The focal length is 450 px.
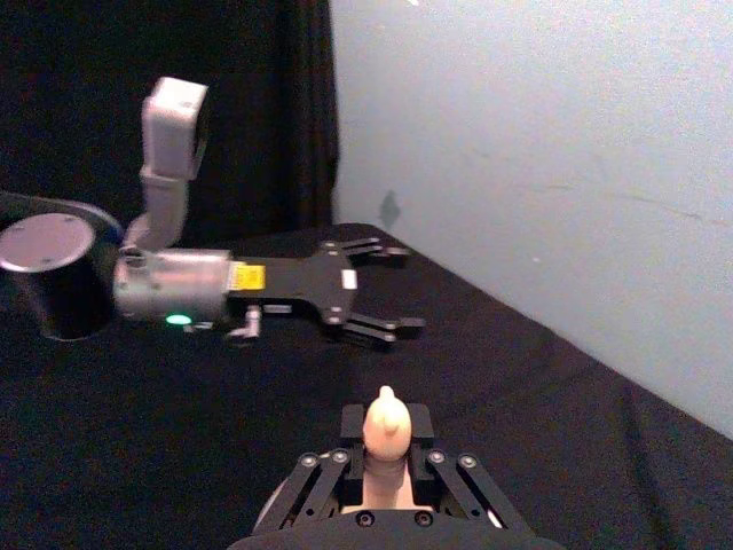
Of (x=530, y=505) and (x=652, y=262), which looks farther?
(x=652, y=262)

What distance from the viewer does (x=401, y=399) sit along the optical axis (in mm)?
425

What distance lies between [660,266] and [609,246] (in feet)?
0.168

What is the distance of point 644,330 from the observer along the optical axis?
1.441ft

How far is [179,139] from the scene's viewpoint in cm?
23.0

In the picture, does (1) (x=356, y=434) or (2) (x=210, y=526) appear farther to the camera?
(2) (x=210, y=526)

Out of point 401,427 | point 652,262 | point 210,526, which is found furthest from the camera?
point 652,262

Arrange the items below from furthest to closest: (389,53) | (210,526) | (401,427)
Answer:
(389,53), (210,526), (401,427)

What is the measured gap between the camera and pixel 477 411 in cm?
40.9

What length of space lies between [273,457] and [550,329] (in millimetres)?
353

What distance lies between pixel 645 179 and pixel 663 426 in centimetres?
22.2

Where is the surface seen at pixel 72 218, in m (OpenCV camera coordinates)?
(-0.206, -0.040, 0.316)

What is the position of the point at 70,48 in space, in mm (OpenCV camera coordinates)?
(-462, -357, 703)

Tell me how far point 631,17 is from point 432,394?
0.382 metres

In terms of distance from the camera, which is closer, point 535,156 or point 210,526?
point 210,526

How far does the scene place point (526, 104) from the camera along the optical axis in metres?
0.508

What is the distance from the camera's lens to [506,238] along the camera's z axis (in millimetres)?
576

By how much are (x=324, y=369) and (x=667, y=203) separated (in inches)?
14.00

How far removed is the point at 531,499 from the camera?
0.327 m

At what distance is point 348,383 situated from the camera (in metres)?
0.444

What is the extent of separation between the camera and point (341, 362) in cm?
47.5

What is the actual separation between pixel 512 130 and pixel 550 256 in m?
0.155

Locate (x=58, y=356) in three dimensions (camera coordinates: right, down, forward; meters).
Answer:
(-0.313, 0.084, 0.458)
